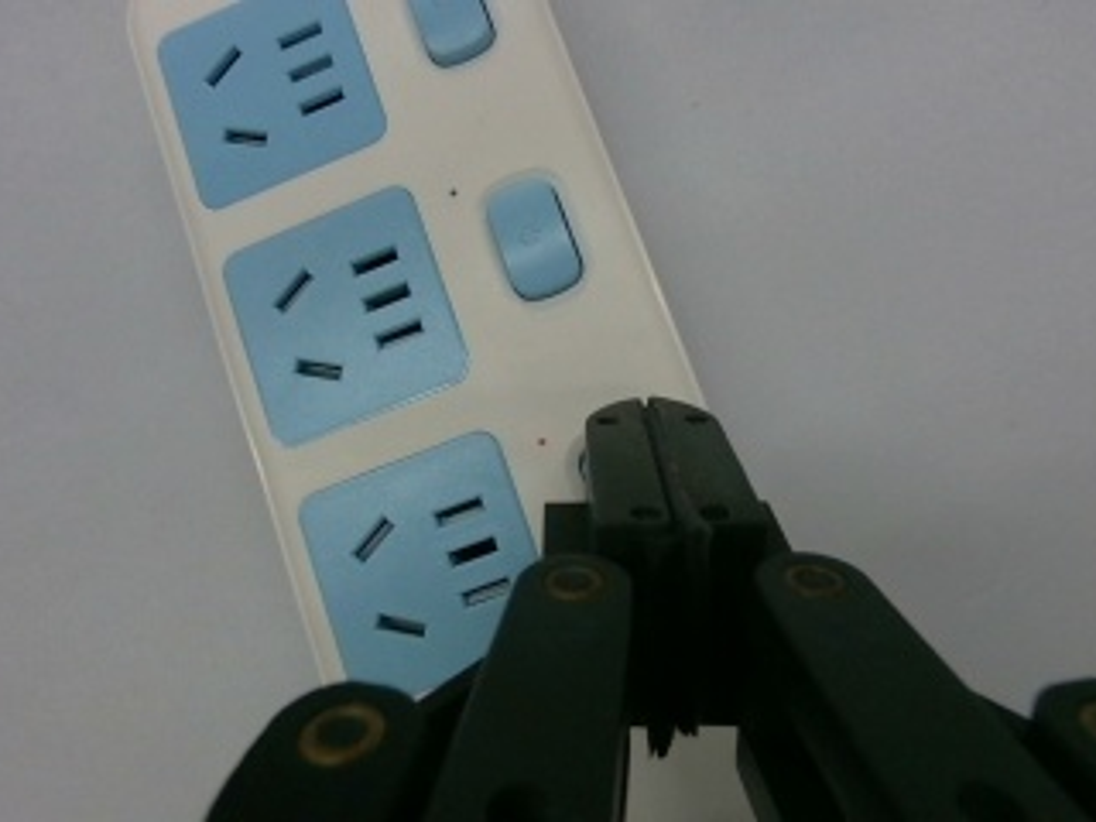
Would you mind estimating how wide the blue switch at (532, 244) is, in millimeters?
12 millimeters

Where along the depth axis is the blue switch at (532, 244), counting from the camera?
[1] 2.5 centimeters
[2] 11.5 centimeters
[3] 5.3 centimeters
[2]

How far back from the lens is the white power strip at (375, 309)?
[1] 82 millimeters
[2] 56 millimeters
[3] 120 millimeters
[3]

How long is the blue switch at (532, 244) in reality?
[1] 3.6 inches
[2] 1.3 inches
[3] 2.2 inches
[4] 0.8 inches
[4]

